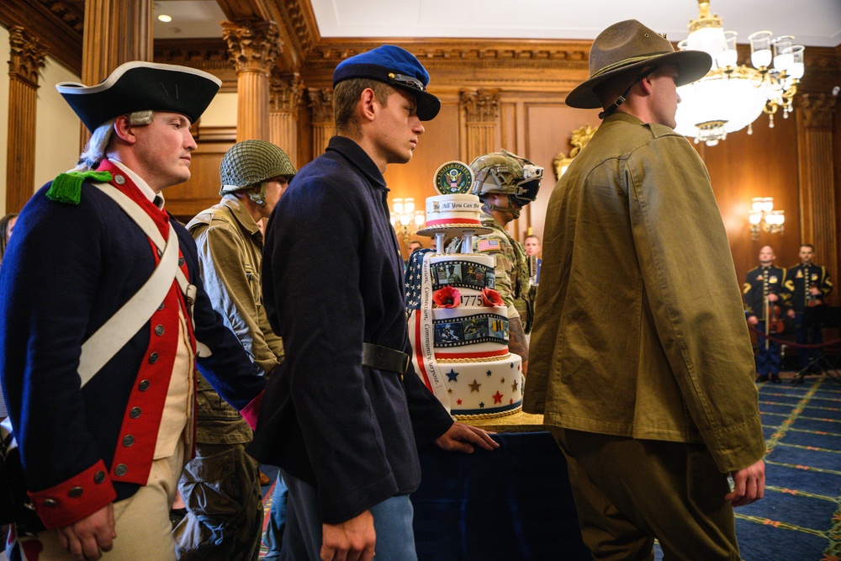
How far do you reckon the blue kepi cap at x=392, y=75 is from the wide-brimmed olive hat at x=630, y=56?

1.9 feet

Range to the olive drab jacket at x=642, y=302?

5.3 feet

How far away does the wide-brimmed olive hat at x=630, y=56 sit from the point where this was shot?

5.8 feet

